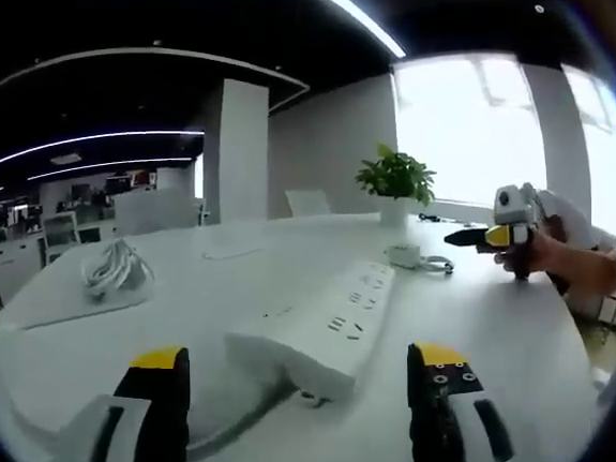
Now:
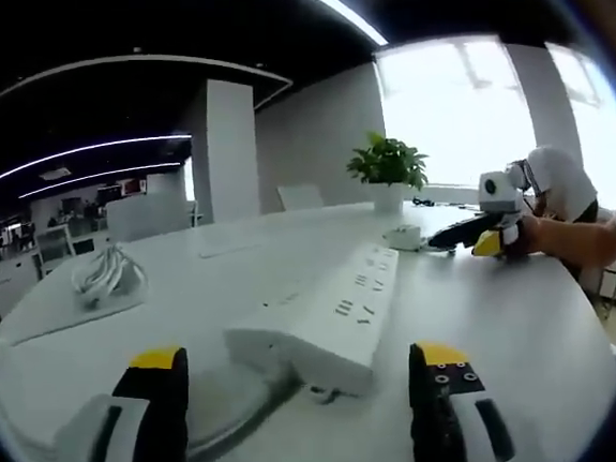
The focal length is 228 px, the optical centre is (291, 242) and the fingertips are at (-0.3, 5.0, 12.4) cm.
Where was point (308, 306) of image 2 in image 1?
[303, 319]
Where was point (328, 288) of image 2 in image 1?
[323, 304]
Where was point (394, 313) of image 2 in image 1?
[385, 330]
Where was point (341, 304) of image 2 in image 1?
[334, 320]
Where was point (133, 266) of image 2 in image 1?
[140, 263]
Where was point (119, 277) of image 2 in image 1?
[127, 273]
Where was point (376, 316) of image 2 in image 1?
[366, 333]
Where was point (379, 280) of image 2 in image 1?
[373, 298]
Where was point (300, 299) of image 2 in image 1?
[296, 312]
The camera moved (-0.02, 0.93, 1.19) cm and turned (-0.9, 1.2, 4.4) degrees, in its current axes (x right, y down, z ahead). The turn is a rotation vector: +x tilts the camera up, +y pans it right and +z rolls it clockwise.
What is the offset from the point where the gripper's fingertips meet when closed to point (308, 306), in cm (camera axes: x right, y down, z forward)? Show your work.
Match in image 1: (303, 319)
Lens distortion: small
With the camera's turn undone = (303, 319) rotated by (0.9, -1.2, -4.4) degrees = (304, 314)
Shift in y = 314 − 306 = 8 px, too small to triangulate
Depth ≈ 13.5 cm
Right of the camera = (x − centre x) × depth / focal length = (308 − 291) × 13.5 / 228 = 1.0 cm
Down from the camera = (y − centre y) × depth / focal length = (306 − 242) × 13.5 / 228 = 3.8 cm
Offset = (right, down, depth) − fingertips = (1.0, 3.8, 13.5) − (-0.3, 5.0, 12.4) = (1.3, -1.2, 1.1) cm
If I closed now, would that point be between the fingertips? maybe
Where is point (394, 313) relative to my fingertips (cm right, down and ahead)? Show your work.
Match in image 1: (385, 330)
Lens distortion: too large to triangulate
Depth ≈ 17.0 cm
Right of the camera ≈ 8.6 cm
Down from the camera ≈ 5.9 cm
Offset = (right, down, depth) − fingertips = (8.6, 5.9, 17.0) − (-0.3, 5.0, 12.4) = (8.9, 0.9, 4.6) cm
If I closed now, would that point be between the fingertips? no
